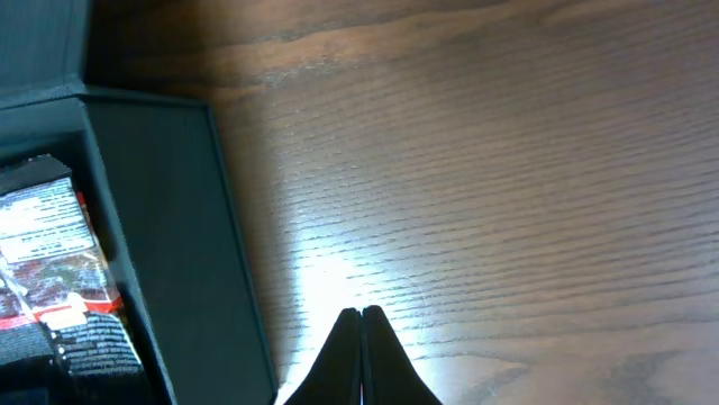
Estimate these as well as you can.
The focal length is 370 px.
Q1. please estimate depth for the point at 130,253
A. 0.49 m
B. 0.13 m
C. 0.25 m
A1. B

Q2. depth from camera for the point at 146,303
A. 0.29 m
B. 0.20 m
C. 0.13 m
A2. C

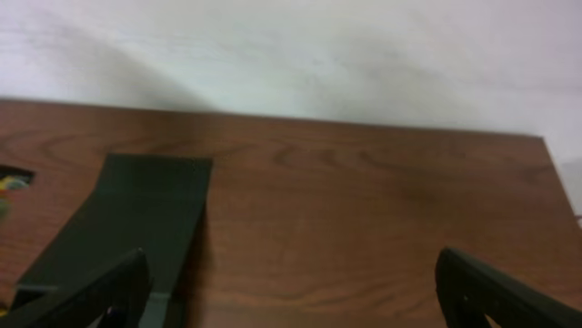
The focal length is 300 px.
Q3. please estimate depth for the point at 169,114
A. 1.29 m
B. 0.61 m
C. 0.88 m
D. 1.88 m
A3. B

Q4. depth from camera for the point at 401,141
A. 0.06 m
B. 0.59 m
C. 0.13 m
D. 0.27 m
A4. B

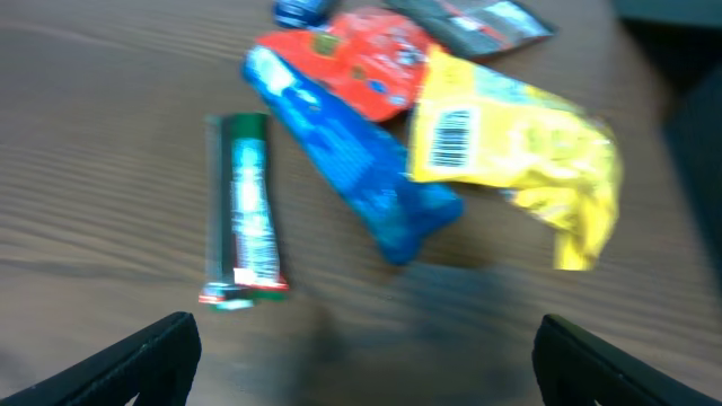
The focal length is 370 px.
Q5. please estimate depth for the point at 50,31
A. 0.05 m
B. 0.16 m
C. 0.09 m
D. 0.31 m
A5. D

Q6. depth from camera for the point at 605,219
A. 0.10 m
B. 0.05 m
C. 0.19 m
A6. C

